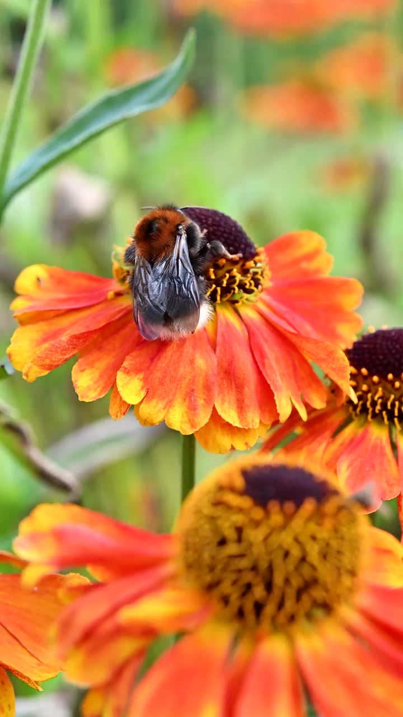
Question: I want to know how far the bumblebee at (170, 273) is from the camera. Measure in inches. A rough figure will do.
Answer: Somewhere near 6 inches.

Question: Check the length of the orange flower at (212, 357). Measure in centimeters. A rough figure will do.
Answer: It's about 4 centimeters long.

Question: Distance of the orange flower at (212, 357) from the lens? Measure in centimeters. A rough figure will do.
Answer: Roughly 16 centimeters from the viewpoint.

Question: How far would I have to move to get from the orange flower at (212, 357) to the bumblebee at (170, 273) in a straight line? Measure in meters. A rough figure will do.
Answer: They're about 0.01 meters apart.

